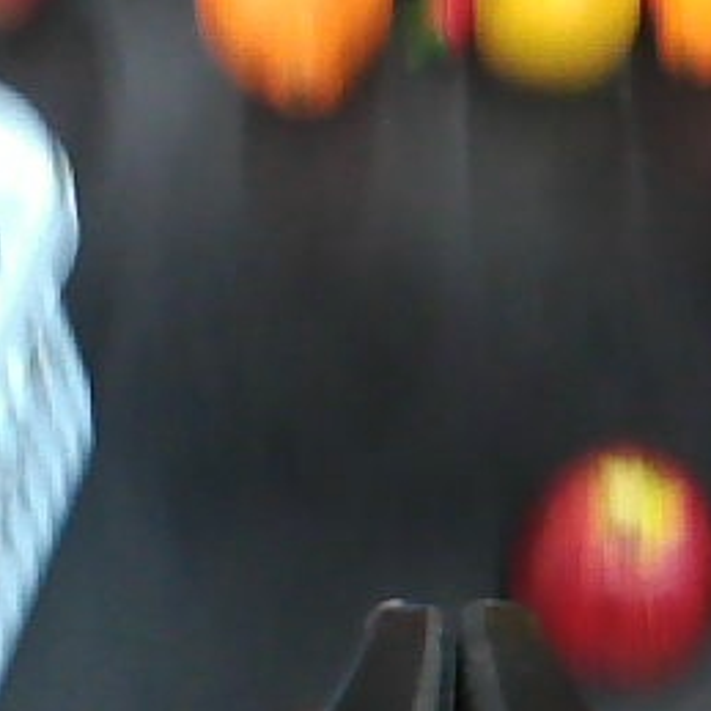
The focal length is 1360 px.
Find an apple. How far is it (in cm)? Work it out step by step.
Position in the image: (624, 558)
Opposite edges: (558, 477), (697, 658)
Span in the image = sqrt((697 - 558)^2 + (658 - 477)^2) = 228 px
True span: about 8.1 cm
Distance from the camera = focal length * true span / span in the image = 1360 * 8.1 / 228 = 48.3 cm
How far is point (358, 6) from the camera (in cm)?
63.3
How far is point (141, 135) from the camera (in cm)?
64.4
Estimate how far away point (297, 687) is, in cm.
48.7
